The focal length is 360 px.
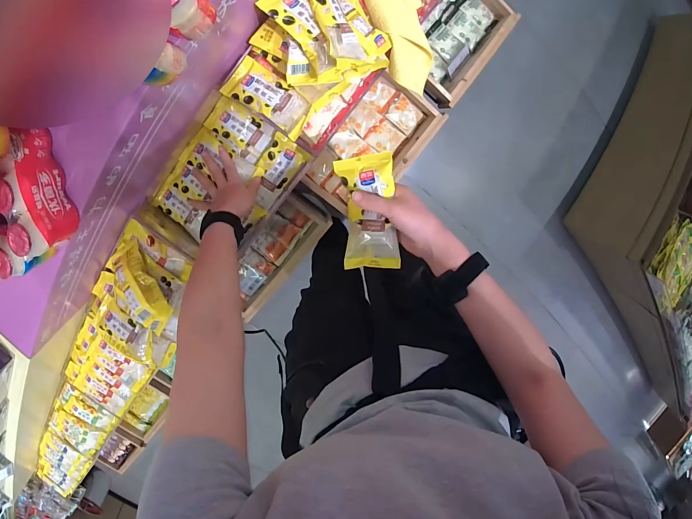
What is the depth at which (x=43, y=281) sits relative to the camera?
0.320 metres

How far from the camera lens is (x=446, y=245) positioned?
0.373 meters

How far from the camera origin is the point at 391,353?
1.306ft

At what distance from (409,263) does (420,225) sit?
0.217ft

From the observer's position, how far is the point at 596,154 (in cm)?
123.7

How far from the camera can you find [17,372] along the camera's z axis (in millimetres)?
368

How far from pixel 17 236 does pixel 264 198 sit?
0.408 metres

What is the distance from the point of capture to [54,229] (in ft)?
0.831

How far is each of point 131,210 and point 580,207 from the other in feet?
5.254

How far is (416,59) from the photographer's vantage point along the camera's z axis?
44.3 centimetres

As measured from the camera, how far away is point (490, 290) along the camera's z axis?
1.151 feet

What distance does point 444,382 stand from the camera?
0.381m

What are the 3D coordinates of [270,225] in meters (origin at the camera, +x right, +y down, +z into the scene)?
(-0.181, -0.081, 0.840)

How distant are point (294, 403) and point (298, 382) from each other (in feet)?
0.103

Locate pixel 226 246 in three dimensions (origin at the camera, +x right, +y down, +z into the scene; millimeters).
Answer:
(-145, -16, 417)

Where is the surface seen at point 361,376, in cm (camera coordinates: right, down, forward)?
(2.1, 13.0, 38.2)

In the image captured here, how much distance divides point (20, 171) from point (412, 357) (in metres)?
0.452
